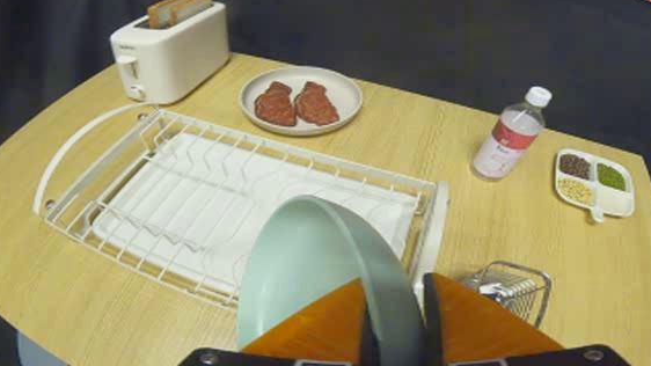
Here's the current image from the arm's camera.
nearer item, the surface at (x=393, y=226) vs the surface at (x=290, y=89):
The surface at (x=393, y=226)
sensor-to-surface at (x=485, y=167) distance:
52 cm
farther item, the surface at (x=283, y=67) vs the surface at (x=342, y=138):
The surface at (x=283, y=67)
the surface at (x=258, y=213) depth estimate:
47 cm
